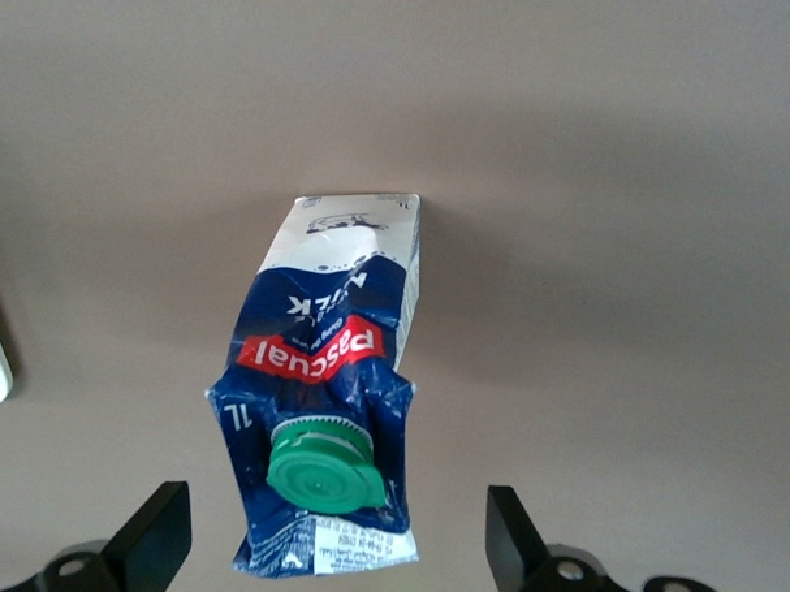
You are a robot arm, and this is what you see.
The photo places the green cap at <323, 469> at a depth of 14.1 cm.
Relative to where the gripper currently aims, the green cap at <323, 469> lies 0.4 cm left and 1.9 cm up.
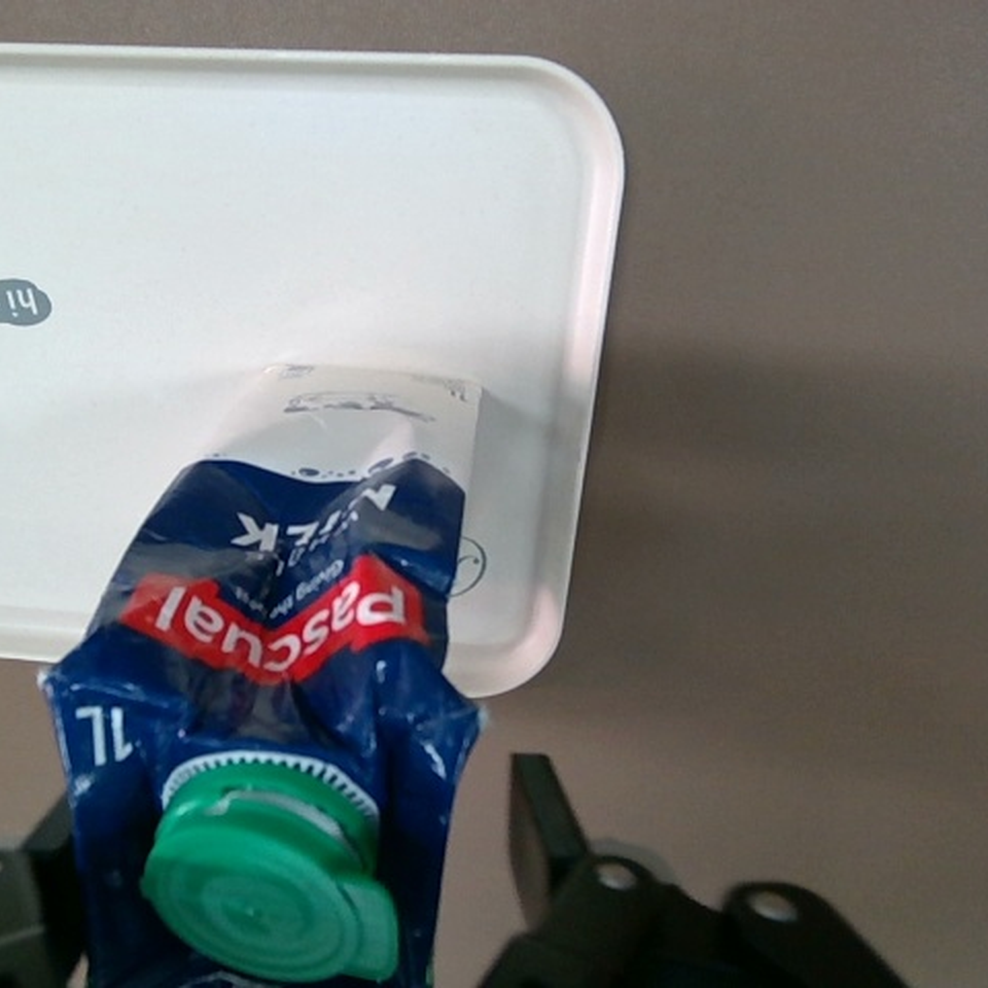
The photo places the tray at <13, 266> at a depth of 27.6 cm.
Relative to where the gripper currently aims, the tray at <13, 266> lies 11.7 cm left and 12.6 cm up.
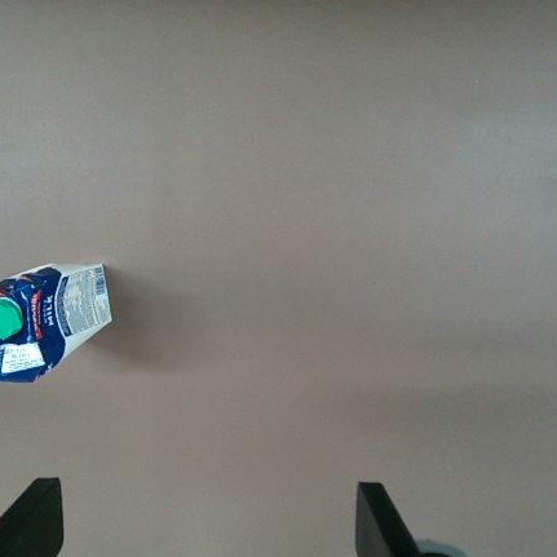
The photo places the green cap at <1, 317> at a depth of 40.7 cm.
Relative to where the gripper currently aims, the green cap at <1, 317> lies 18.8 cm left and 2.7 cm up.
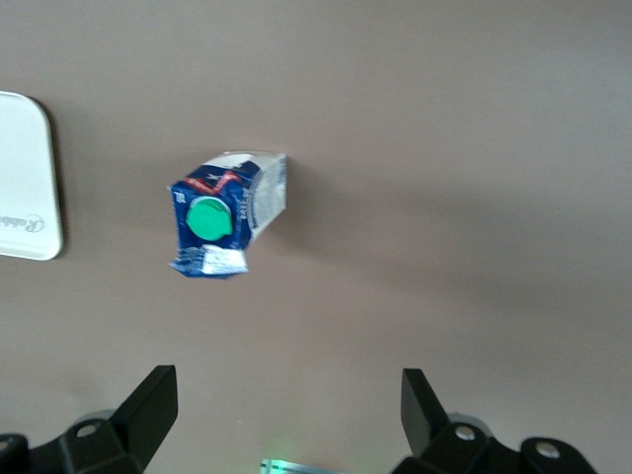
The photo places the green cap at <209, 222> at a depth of 29.8 cm.
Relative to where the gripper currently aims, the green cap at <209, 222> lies 7.3 cm left and 5.6 cm up.
